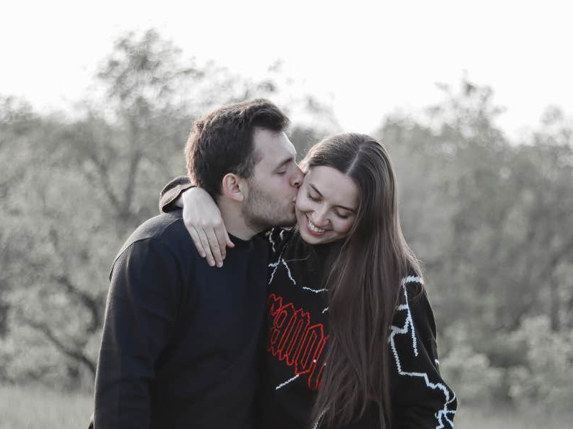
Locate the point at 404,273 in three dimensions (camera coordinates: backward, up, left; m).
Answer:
(-2.98, -0.23, -0.45)

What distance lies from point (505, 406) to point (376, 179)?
15167 millimetres

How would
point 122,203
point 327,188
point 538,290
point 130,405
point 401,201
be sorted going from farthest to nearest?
point 538,290
point 401,201
point 122,203
point 327,188
point 130,405

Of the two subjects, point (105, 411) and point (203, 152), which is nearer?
point (105, 411)

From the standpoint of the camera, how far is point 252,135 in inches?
121

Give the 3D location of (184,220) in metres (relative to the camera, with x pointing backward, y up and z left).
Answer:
(-2.92, -0.02, 0.38)

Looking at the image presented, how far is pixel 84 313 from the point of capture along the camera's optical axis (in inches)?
584

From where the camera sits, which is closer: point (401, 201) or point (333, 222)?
point (333, 222)

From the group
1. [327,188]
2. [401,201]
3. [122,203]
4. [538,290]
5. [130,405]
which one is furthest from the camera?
[538,290]

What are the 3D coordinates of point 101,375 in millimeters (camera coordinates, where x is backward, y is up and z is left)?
(-2668, -546, 626)

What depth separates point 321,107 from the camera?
16.0m

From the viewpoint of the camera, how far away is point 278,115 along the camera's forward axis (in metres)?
3.11

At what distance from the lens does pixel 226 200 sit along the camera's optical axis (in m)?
3.16

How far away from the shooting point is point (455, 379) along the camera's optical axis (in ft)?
56.3

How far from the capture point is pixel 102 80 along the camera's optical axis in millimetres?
14265

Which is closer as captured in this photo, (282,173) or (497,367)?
(282,173)

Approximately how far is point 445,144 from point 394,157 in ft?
12.9

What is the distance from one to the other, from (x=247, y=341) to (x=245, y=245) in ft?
1.32

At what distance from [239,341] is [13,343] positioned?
12.4 meters

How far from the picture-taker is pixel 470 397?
54.4 feet

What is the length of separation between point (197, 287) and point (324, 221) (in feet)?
1.87

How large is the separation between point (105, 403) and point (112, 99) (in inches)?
486

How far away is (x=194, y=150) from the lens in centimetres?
323
